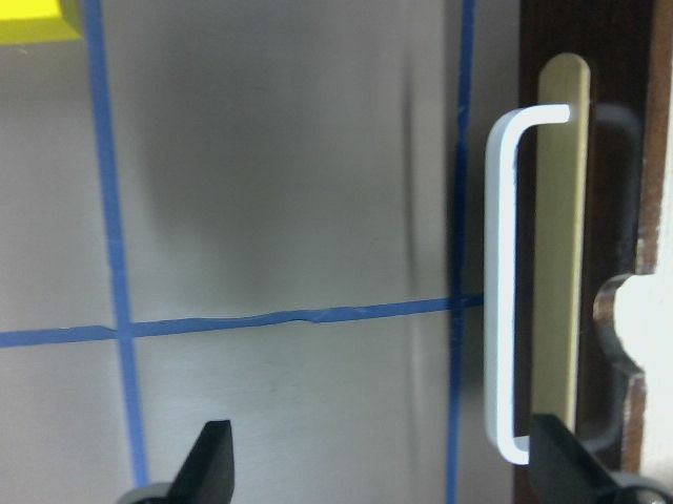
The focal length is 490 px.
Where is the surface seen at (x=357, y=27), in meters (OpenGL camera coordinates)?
(0.011, 0.152, -0.329)

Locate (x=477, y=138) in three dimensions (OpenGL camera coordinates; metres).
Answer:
(0.103, 0.085, -0.365)

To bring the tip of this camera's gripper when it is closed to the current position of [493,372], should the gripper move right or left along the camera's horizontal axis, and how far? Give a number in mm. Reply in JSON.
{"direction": "right", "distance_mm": 80}

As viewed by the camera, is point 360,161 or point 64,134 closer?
point 64,134

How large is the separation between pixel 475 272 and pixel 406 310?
2.50 inches

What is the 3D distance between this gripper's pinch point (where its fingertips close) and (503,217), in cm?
15.6

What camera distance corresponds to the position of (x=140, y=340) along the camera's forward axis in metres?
0.335

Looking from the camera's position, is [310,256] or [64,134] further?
[310,256]

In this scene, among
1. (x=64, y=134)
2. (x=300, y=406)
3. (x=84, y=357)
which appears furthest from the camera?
(x=300, y=406)

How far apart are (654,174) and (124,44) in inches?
11.87

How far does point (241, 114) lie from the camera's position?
0.323 metres

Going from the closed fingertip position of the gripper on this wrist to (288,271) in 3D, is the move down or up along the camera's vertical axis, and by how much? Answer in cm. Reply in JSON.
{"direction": "up", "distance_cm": 4.4}

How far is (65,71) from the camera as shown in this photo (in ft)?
0.964

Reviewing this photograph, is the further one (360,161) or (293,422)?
(293,422)

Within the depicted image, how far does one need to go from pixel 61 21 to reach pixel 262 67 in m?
0.116

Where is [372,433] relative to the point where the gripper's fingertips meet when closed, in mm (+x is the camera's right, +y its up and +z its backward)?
(14, -88, -230)

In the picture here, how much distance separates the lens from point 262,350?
357 mm

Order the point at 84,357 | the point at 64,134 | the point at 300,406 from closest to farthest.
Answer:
the point at 64,134, the point at 84,357, the point at 300,406

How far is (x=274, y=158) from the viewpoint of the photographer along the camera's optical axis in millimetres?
333

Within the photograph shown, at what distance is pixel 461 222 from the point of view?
375 mm

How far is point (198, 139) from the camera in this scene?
1.047 ft

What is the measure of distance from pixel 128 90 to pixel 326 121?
12.8cm

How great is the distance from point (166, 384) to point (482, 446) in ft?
0.869

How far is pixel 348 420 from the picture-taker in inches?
15.09

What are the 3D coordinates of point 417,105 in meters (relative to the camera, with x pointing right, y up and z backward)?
(0.055, 0.105, -0.350)

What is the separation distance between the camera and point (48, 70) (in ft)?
0.957

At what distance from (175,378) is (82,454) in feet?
0.268
